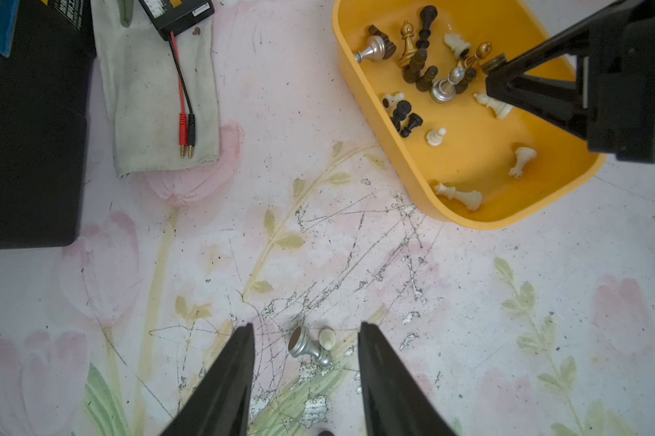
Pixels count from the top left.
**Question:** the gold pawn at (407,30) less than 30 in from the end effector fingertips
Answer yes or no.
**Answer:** Yes.

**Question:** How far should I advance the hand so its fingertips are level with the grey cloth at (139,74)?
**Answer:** 9.7 in.

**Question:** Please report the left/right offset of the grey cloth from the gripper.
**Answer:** Maybe 7.0 in to the left.

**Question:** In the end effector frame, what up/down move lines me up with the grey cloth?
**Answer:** Offset is 2.4 in up.

